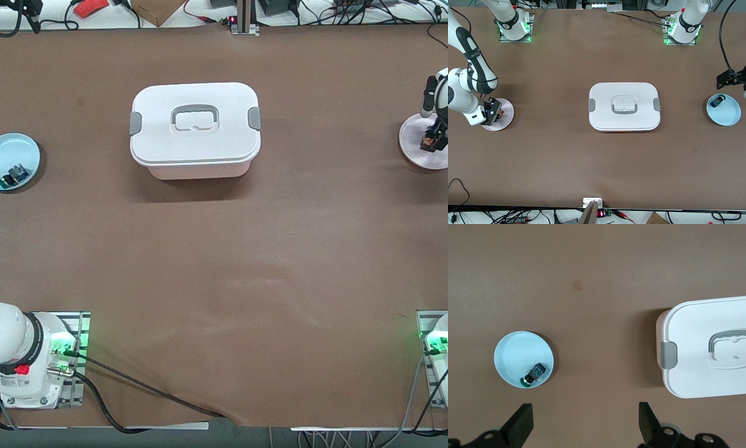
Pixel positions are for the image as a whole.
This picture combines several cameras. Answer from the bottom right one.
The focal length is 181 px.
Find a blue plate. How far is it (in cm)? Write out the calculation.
Pixel: (513, 350)
Edge pixels: (494, 359), (553, 359)
Size in the image = 553 − 494 = 59 px
True size ≈ 18.6 cm
Distance from the camera = focal length × true size / size in the image = 181 × 18.6 / 59 = 57.1 cm
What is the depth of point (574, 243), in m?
0.52
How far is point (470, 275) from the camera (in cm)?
53.4
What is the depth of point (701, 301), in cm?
40.5
